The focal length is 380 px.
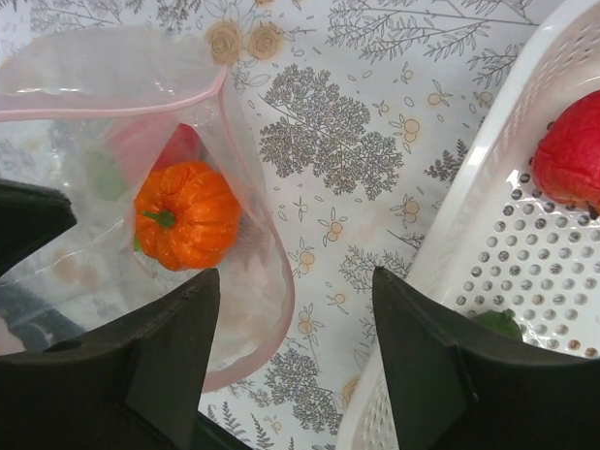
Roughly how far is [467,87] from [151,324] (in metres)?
0.262

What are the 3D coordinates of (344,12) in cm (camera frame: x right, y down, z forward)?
(3.4, -16.3, 29.0)

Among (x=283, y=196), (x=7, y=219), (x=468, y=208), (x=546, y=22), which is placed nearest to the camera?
(x=7, y=219)

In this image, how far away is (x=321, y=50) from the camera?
0.983ft

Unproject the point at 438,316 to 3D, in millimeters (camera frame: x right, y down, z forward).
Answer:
(34, 23, 94)

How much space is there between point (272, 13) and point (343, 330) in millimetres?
267

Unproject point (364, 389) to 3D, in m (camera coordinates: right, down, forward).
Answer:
(0.038, 0.096, 0.221)

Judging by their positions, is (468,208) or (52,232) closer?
(52,232)

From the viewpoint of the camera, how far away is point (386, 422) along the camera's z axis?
0.924 feet

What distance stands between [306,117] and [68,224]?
20.2 centimetres

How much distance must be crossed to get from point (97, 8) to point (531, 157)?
1.357 ft

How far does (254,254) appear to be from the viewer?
0.338 metres

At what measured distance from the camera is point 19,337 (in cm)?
42.3

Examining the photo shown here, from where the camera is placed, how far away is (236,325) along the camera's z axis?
0.352m

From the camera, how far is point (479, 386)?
2.41 inches

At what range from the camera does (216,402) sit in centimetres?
36.8

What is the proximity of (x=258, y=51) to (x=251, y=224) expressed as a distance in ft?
0.478

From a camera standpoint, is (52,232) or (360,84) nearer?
(52,232)

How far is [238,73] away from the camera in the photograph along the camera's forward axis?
0.327 metres

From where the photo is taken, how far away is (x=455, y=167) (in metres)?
0.273

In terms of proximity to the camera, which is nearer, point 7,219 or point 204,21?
point 7,219

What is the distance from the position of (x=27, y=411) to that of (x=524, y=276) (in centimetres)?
28.3

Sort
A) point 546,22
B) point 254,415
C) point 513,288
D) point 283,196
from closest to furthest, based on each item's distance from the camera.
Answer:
point 546,22
point 513,288
point 283,196
point 254,415
